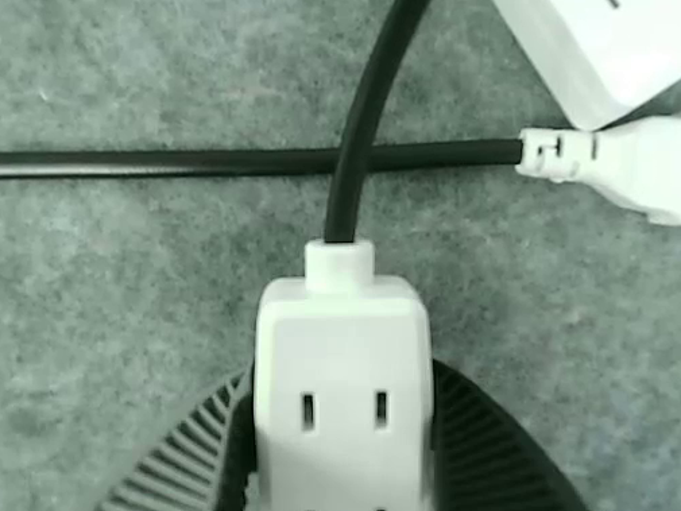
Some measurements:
What depth does the camera see the white outlet socket at pixel <341, 446> at?
a: 102 mm
b: 59 mm
a

Check if the spot at <549, 295> is closer to camera than the spot at <453, 473>.
a: Yes
b: No
b

what depth is the spot at <672, 371> at
a: 209 mm
b: 140 mm
b

Please report the distance between the lens and the spot at <216, 198>.
a: 188 mm
b: 83 mm
c: 125 mm
c

The spot at <401, 130> — depth?
a: 129 mm
b: 80 mm
c: 50 mm
a

How far back from the lens is the spot at <188, 4>?
a: 63 mm
b: 32 mm
c: 121 mm
c

How far does the white outlet socket at pixel <341, 446> sit from the spot at <453, 473>?
a: 10 mm
b: 21 mm
c: 42 mm
b

What is the depth value of the spot at <260, 337>?
a: 196 mm
b: 378 mm
c: 102 mm
d: 729 mm
c

